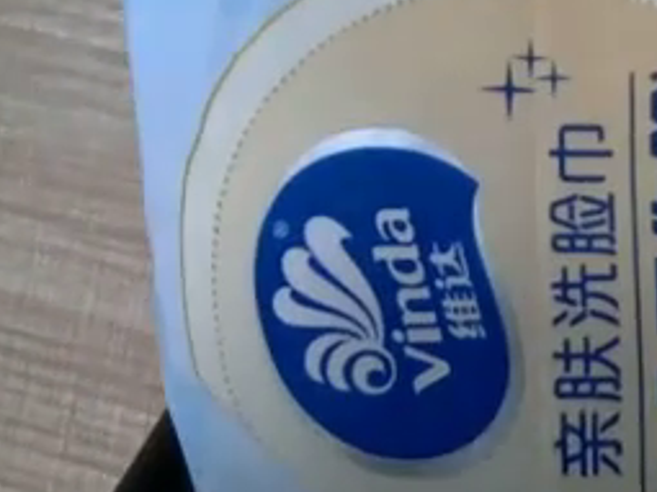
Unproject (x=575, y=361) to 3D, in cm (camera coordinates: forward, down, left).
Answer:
(5.6, 0.8, -1.7)

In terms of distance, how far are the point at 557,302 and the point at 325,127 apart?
2.0cm

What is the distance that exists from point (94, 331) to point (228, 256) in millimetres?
120

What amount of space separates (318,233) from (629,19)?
0.084 feet

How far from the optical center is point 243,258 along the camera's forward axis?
63mm

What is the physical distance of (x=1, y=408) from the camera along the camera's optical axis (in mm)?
180

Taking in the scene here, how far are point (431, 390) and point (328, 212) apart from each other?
1.4 cm

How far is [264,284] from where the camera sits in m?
0.062

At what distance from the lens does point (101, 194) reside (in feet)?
0.583

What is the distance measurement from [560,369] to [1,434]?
0.151 meters

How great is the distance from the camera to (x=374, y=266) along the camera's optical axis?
0.058 metres

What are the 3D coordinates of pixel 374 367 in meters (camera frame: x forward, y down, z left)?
(0.060, 0.009, -0.003)

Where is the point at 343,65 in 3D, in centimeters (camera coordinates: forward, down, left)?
(5.9, -1.2, -0.1)

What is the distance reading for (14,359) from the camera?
0.589 ft

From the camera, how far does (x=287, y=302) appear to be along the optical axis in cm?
6.1

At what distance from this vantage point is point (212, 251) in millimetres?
65

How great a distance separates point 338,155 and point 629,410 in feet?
0.088

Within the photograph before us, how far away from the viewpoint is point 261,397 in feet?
0.212
